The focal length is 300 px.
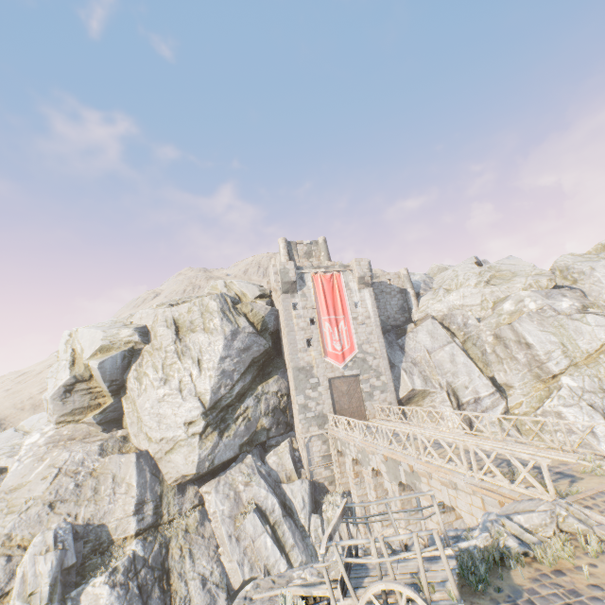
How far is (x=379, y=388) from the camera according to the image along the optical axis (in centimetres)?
2688

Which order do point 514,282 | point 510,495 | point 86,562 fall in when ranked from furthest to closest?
point 514,282, point 86,562, point 510,495

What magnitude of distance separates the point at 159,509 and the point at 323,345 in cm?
1637

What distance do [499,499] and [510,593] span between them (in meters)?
4.47

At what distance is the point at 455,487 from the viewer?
37.7 feet

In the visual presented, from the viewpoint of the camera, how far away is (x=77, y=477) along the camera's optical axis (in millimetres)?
20469

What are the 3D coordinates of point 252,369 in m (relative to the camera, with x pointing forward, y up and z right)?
(25.89, -5.70, -4.25)

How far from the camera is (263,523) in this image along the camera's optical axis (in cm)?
1972

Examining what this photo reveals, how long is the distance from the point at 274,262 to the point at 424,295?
1865cm

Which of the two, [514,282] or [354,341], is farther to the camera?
[514,282]

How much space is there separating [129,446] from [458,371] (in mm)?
28040

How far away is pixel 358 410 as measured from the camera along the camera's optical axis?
26062mm

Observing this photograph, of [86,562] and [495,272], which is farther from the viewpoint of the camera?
[495,272]

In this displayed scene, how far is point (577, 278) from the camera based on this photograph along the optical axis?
2623 centimetres

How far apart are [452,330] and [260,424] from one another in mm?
20619

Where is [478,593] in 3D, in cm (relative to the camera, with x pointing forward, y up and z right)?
(561, -539, 327)

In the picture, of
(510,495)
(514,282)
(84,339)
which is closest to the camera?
(510,495)

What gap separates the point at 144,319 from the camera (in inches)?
1111

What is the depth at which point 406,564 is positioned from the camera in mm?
5395

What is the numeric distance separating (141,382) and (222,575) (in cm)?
1431

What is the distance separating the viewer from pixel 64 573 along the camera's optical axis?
15938 mm

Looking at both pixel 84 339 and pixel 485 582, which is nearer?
pixel 485 582

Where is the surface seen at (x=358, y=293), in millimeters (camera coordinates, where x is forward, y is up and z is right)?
(29000, 861, 5392)
